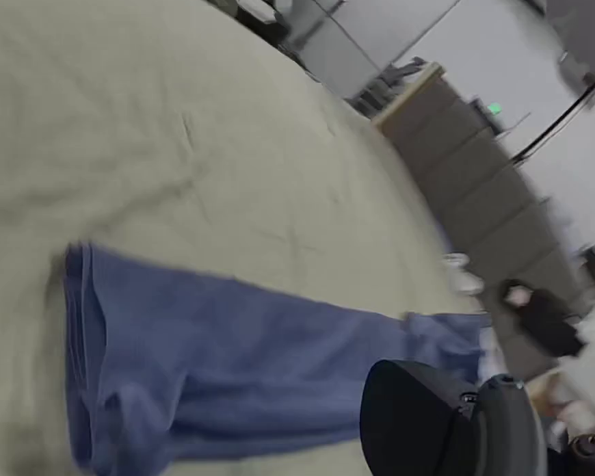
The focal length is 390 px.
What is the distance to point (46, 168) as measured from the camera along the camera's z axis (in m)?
0.236

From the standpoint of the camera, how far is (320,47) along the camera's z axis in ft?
11.052

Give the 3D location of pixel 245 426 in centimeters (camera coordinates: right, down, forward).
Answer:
(-2.8, 13.3, 25.6)

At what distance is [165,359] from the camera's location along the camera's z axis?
232mm

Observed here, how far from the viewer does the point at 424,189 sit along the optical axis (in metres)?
1.395

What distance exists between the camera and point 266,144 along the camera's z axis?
57.1 cm

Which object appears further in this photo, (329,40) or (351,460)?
(329,40)

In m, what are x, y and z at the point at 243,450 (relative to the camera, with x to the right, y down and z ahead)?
(-0.028, 0.151, 0.253)

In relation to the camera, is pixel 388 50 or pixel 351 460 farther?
pixel 388 50

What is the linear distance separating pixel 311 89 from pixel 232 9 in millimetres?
702

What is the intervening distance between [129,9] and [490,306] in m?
1.251

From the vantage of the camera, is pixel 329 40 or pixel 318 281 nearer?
pixel 318 281

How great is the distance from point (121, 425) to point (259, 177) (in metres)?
0.366

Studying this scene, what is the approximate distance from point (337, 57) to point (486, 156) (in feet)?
7.815

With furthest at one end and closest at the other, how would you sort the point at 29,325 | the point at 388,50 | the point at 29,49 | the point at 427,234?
the point at 388,50 → the point at 427,234 → the point at 29,49 → the point at 29,325

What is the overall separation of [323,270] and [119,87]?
1.060 feet

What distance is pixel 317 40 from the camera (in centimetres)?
340.8

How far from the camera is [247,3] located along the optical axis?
2.255 m

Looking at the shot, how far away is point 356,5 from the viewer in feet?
10.346

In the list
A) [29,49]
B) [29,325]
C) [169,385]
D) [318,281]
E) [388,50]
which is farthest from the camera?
[388,50]

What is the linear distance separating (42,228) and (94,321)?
0.235 ft

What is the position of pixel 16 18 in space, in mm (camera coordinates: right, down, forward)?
(-285, -234, 287)

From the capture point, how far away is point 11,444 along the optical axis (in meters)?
0.139
